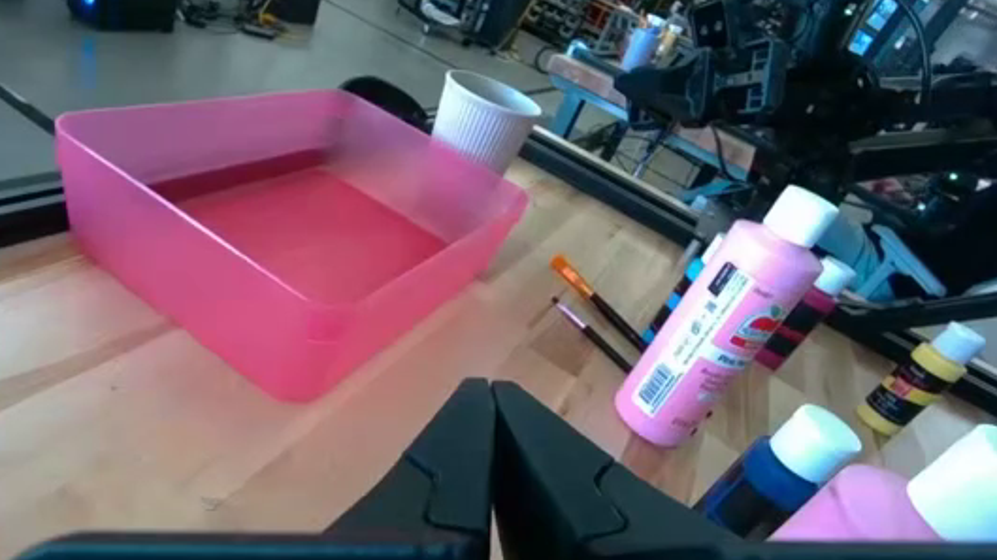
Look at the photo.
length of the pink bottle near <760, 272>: 16.3 centimetres
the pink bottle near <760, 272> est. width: 4.7 centimetres
